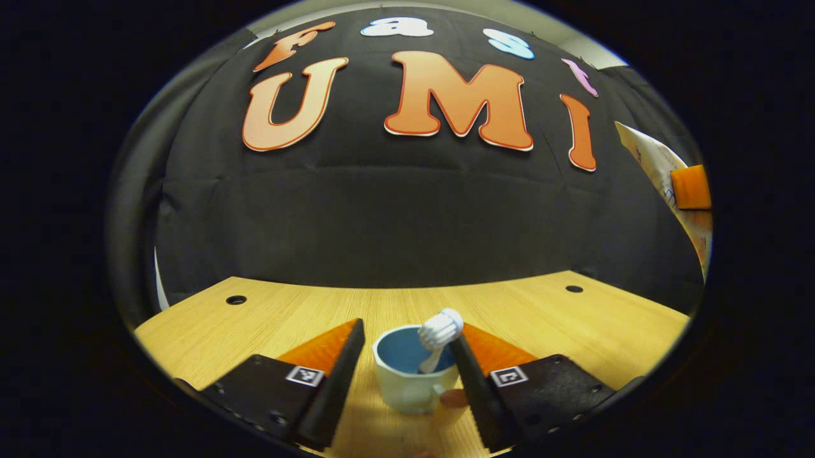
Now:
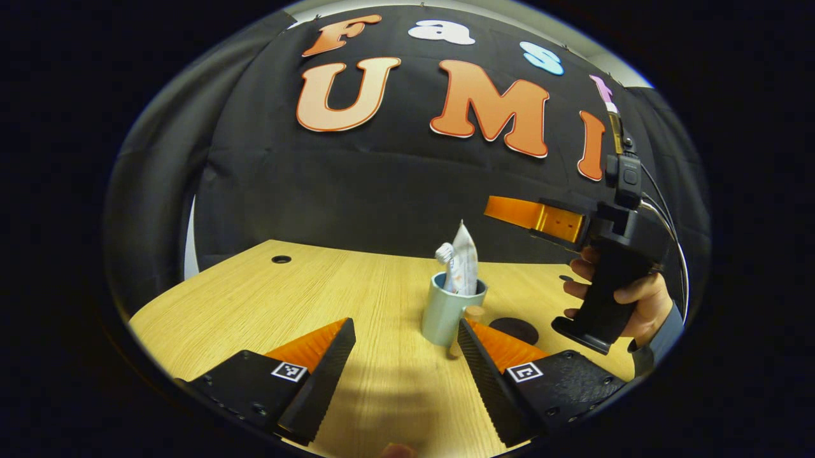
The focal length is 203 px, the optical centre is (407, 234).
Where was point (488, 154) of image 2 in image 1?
[461, 152]
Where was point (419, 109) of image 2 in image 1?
[371, 109]
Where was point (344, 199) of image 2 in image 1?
[296, 226]
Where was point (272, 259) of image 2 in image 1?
[227, 300]
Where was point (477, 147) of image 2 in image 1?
[446, 146]
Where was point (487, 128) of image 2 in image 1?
[456, 122]
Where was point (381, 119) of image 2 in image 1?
[327, 127]
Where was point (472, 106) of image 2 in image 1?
[434, 98]
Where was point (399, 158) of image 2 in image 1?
[352, 170]
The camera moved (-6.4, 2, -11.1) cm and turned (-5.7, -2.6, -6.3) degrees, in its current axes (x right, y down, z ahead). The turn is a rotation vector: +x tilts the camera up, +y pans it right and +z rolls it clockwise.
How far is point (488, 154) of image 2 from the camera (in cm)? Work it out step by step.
In image 1: (461, 152)
Lens distortion: too large to triangulate
Depth ≈ 51.9 cm
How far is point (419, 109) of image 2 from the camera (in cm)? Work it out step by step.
In image 1: (371, 109)
Lens distortion: too large to triangulate
Depth ≈ 46.5 cm
